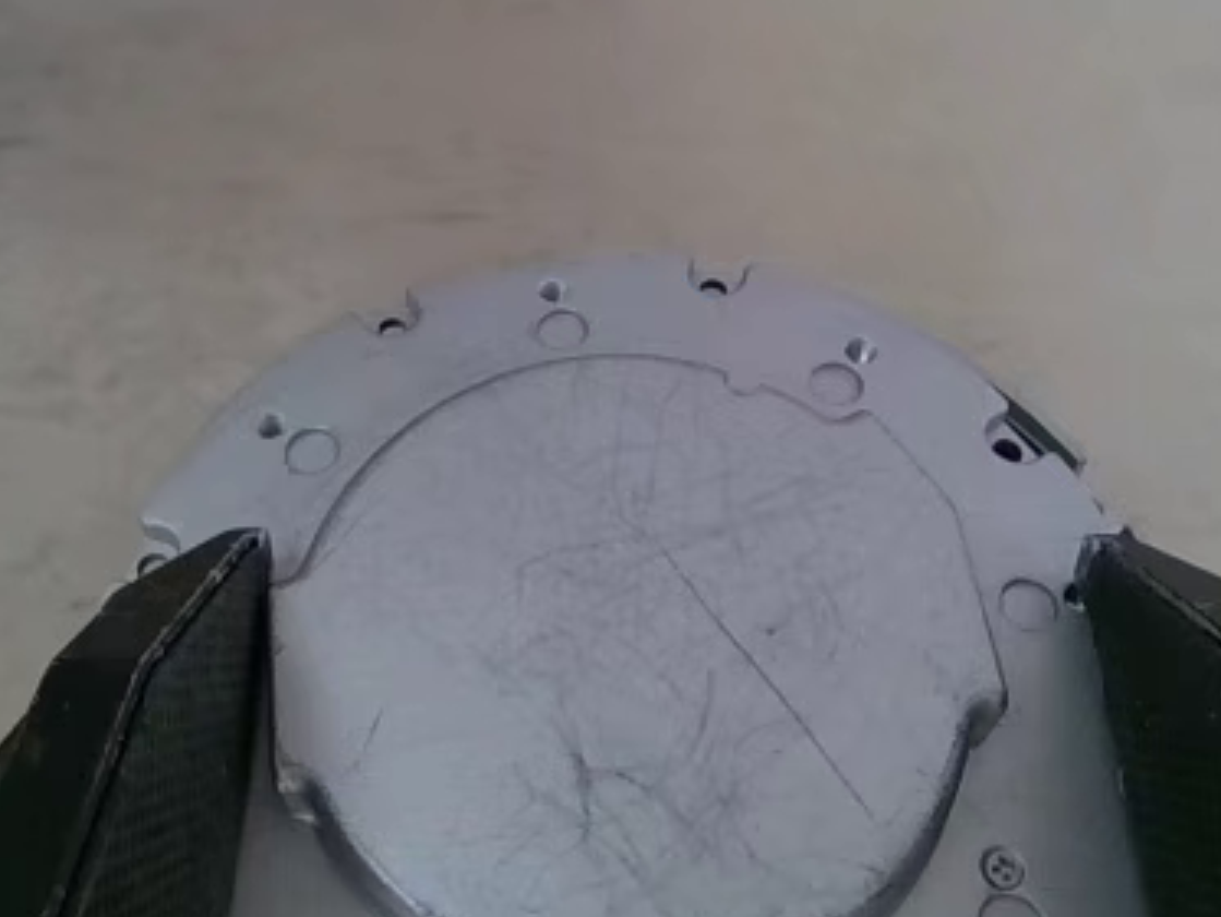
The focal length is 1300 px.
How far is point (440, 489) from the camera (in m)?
0.108
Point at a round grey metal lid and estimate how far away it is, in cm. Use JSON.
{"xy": [685, 836], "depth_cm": 8.8}
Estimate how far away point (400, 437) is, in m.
0.112
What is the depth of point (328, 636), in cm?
9.9
